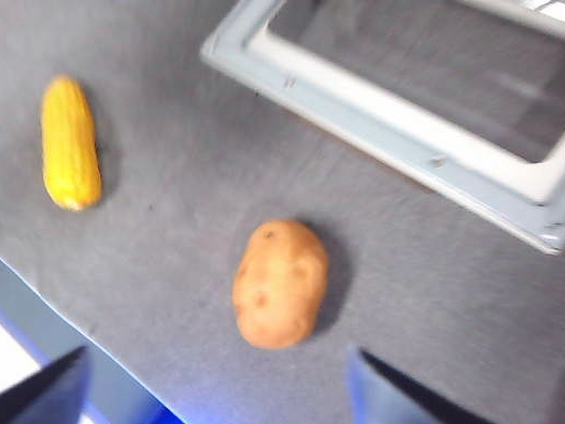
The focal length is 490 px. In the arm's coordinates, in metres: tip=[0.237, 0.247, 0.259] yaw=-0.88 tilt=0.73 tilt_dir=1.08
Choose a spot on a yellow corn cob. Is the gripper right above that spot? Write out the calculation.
Yellow corn cob: at (71, 142)
Spot straight below the gripper: (332, 393)
Error right in the image ≈ -0.211 m
Error up in the image ≈ 0.214 m
Image right, in the arm's axes = (cos(yaw), sin(yaw)) = (cos(-0.88), sin(-0.88)) = (0.637, -0.771)
Image up, in the arm's axes = (-sin(yaw), cos(yaw)) = (0.771, 0.637)
Move = error right × image right + error up × image up = -0.211 × (0.637, -0.771) + 0.214 × (0.771, 0.637) = (0.031, 0.299) m
Target = tip + move = (0.237, 0.247) + (0.031, 0.299) = (0.268, 0.546) m
Length of the move = √(0.031² + 0.299²) = 0.301 m
Lined up (within 0.02 m)? 0.301 ≥ 0.02, so no
